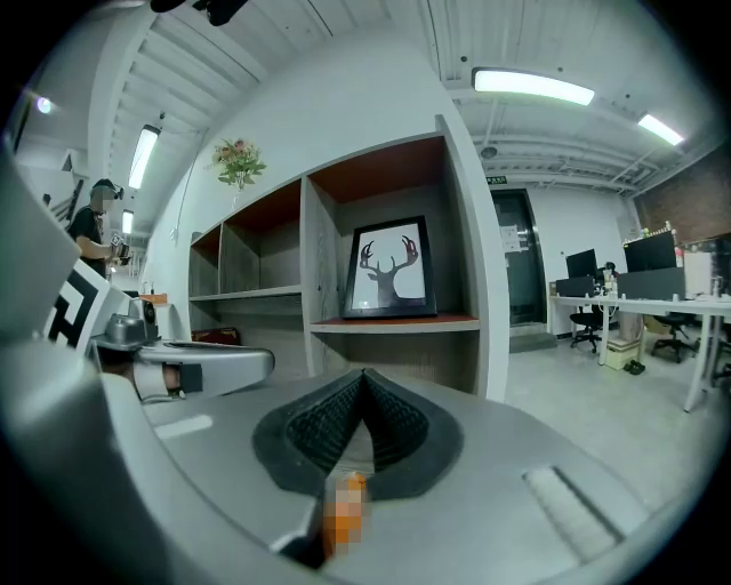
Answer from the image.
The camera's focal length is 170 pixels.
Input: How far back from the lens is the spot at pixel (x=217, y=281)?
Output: That's 589mm.
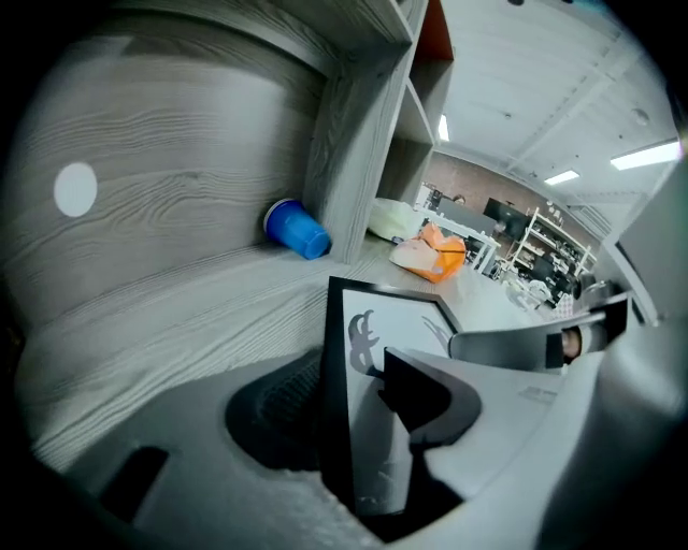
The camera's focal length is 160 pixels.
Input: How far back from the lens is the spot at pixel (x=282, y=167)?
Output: That's 203mm.
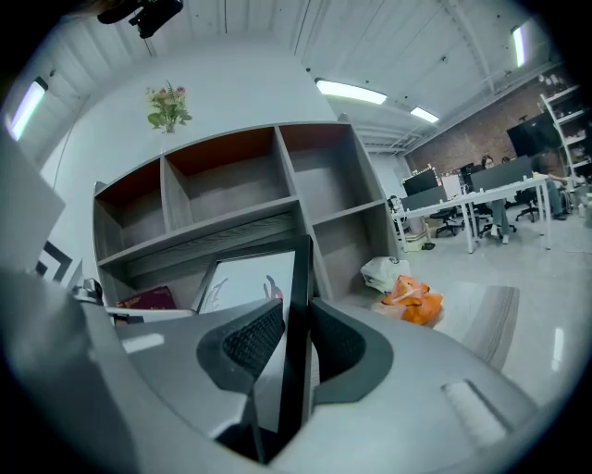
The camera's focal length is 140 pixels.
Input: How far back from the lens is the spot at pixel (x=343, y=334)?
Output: That's 68mm.
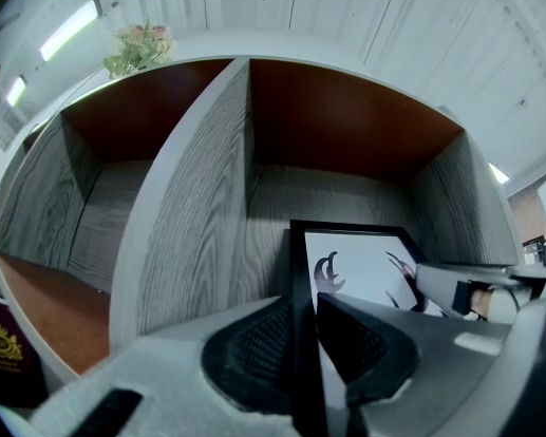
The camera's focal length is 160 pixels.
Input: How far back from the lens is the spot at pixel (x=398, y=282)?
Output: That's 113mm.
